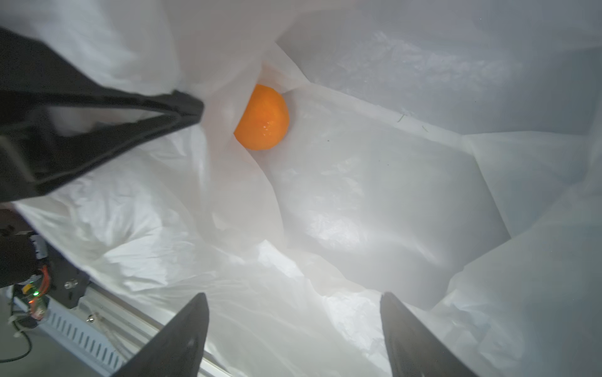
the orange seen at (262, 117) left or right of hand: Left
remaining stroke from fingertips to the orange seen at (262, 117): 15.3 centimetres
